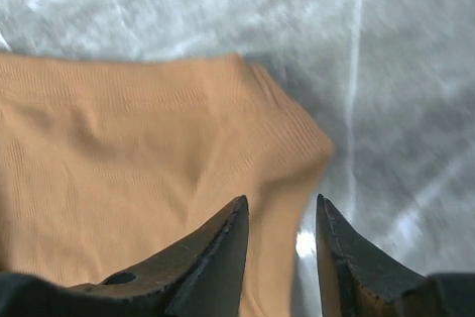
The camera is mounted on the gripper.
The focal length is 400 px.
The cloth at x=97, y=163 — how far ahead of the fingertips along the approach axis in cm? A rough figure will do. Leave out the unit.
5

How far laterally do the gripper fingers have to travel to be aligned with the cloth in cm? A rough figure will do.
left: 10

